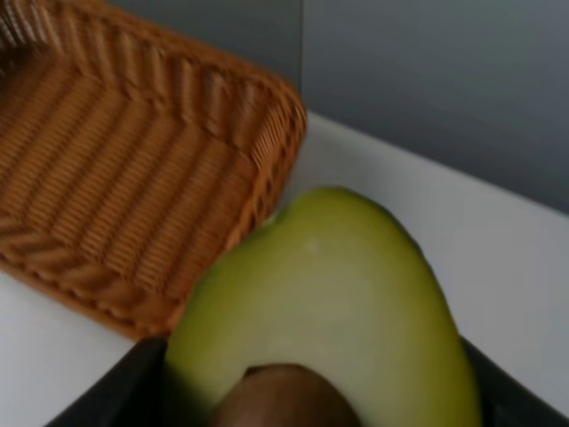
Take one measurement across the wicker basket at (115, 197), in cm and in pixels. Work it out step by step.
Physical span ≈ 20.1 cm
Edges: (56, 297), (168, 31)
Span in the image = √((168 − 56)² + (297 − 31)²) = 289 px
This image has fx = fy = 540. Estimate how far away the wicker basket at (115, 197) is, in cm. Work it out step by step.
Distance = focal length × physical span ÷ span in the image = 540 × 20.1 ÷ 289 = 37.6 cm
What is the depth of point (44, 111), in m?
0.443
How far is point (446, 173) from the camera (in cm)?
43.3
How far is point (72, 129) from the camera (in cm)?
43.6
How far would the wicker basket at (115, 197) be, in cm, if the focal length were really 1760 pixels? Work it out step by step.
Distance = focal length × physical span ÷ span in the image = 1760 × 20.1 ÷ 289 = 122.4 cm
